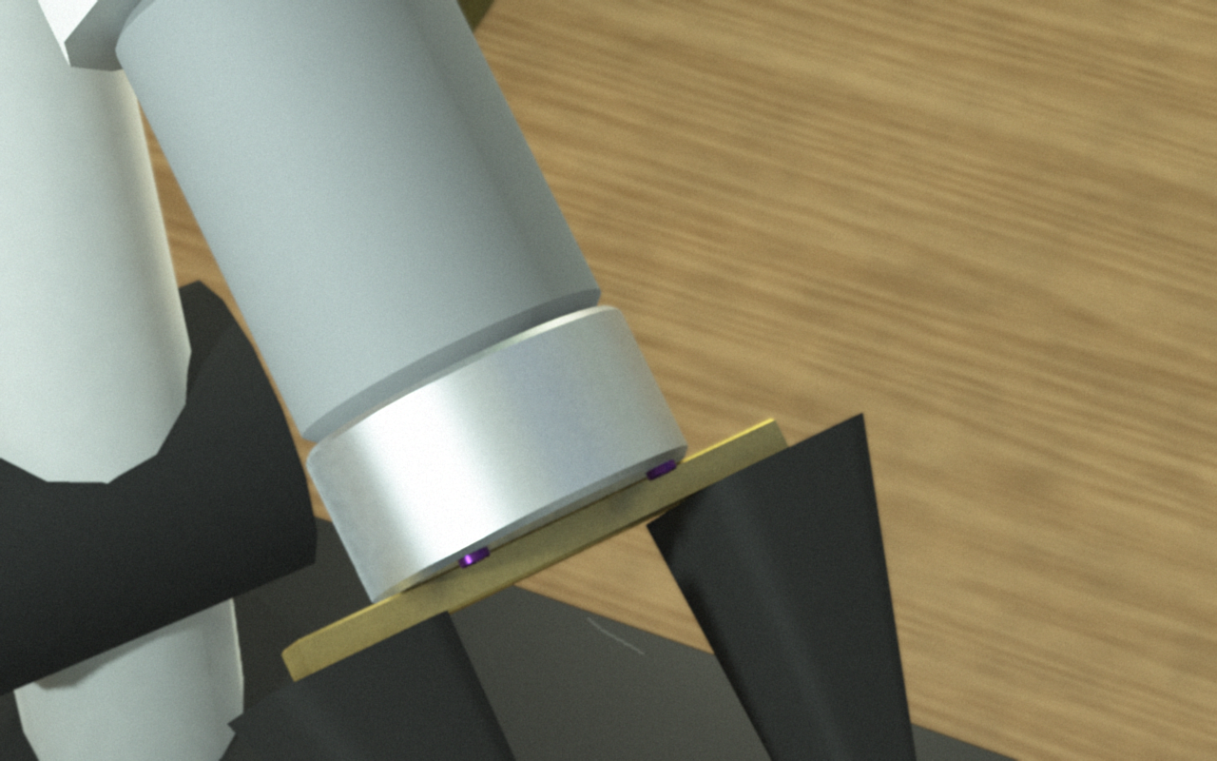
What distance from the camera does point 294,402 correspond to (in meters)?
0.455

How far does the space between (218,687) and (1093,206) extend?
4.842ft

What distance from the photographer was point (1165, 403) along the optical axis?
2.118 meters

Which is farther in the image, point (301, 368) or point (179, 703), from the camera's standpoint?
point (179, 703)

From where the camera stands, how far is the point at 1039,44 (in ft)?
7.761

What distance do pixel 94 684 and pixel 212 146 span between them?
0.417 m

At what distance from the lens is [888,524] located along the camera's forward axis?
204.1cm

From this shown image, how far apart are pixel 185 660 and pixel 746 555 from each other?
1.369ft

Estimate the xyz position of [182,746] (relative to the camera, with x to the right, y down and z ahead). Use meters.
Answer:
(-0.126, 0.108, 0.872)

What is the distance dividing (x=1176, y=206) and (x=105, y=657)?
154.7 cm

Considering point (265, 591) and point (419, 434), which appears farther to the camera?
point (265, 591)

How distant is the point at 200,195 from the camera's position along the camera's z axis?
0.456 m

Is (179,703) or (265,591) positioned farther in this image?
(265,591)

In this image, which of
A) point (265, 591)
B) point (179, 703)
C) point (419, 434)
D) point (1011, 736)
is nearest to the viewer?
point (419, 434)

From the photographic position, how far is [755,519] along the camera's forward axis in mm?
457

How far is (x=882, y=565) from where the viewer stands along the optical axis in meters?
0.465

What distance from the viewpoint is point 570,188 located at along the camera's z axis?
225.0 cm

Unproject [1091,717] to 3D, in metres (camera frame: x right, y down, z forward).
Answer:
(0.318, 0.222, 1.938)

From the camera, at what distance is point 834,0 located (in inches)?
94.32

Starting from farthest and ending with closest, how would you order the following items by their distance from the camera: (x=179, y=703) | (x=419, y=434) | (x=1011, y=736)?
1. (x=1011, y=736)
2. (x=179, y=703)
3. (x=419, y=434)

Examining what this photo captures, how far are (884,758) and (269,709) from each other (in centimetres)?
9.8

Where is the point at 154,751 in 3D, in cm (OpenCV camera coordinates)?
(-13.4, 10.9, 86.8)

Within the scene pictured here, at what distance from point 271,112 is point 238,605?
0.504 m
